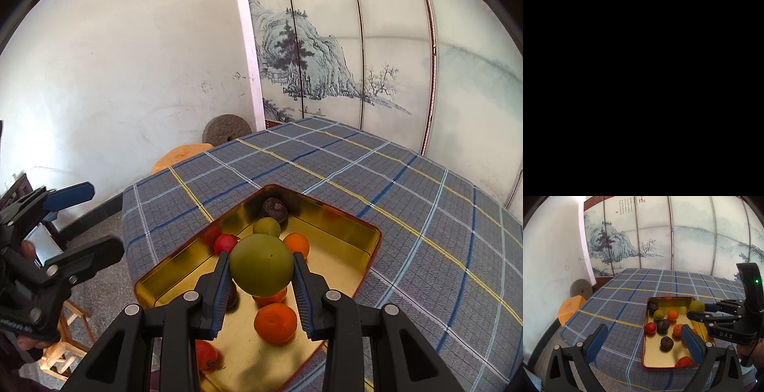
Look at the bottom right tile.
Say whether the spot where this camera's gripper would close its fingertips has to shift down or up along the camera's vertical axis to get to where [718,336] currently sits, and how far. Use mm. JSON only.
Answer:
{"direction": "down", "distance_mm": 18}

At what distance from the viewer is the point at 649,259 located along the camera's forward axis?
113.1 cm

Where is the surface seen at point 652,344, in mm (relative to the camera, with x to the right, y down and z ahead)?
(24, 128, 232)

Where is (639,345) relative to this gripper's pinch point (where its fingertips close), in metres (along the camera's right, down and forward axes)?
(-0.011, 0.097, 0.102)

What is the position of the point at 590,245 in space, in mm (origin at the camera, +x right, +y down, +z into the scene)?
(-947, -937, 1241)

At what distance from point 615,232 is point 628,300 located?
1.214 meters

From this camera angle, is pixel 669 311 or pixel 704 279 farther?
pixel 704 279

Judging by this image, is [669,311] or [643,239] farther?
[643,239]

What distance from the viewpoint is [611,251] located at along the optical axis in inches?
49.49

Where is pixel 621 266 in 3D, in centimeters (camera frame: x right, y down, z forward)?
(-34.5, -49.5, 137.5)

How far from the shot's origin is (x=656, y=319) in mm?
289

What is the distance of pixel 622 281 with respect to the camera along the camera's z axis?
583mm

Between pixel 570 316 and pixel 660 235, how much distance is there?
122.3 cm

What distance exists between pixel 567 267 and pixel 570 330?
1407 mm

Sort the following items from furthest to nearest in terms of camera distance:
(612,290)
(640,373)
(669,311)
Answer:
(612,290)
(669,311)
(640,373)

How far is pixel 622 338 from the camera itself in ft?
0.833

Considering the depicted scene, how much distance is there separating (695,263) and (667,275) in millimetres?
543

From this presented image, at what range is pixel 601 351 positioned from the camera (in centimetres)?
21.4

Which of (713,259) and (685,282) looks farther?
(713,259)

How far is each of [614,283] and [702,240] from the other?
0.963 m

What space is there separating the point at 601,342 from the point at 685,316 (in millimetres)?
295

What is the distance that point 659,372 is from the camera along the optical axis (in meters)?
0.164

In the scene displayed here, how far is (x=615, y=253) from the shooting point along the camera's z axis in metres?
1.263

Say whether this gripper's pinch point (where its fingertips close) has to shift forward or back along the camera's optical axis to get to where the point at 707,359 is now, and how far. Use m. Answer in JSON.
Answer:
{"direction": "back", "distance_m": 0.084}

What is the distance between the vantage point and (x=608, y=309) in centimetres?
36.9

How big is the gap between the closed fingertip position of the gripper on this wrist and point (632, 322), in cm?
18.4

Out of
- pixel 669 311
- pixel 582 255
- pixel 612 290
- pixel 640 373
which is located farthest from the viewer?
pixel 582 255
